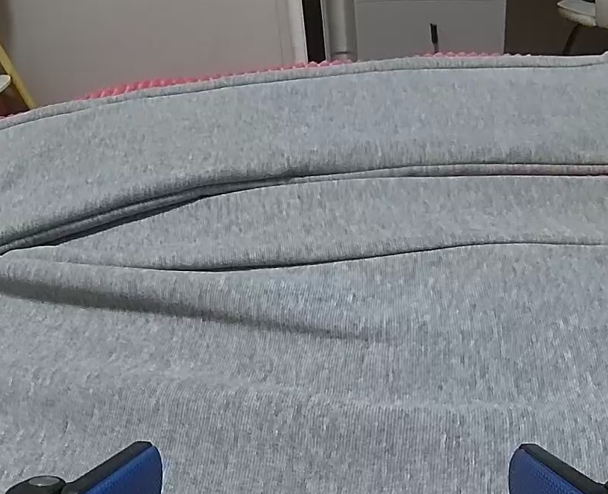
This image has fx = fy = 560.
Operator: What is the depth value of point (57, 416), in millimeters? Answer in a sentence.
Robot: Along the camera's viewing axis, point (57, 416) is 270 mm out.
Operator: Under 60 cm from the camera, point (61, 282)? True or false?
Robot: True.
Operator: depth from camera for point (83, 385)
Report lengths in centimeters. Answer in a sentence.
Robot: The camera is separated from point (83, 385) by 28.1 cm.
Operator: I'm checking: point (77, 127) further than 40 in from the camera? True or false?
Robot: False.
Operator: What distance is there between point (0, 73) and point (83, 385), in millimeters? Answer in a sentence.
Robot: The real-world distance between point (0, 73) and point (83, 385) is approximately 2077 mm.
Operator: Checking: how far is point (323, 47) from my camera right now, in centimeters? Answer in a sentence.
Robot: Point (323, 47) appears at a camera distance of 170.7 cm.
